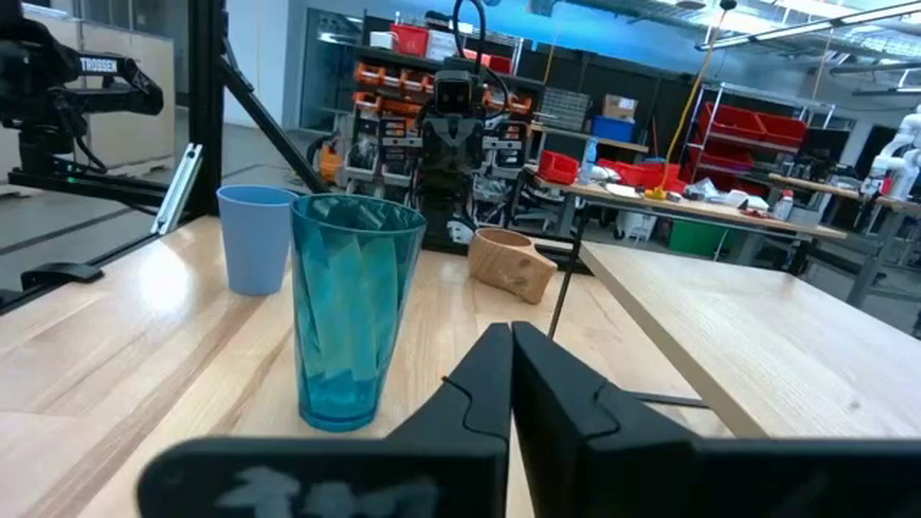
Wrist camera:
width (the wooden mug) (centimeters): 12
farther from lens, the blue cup at (253, 206) or the wooden mug: wooden mug
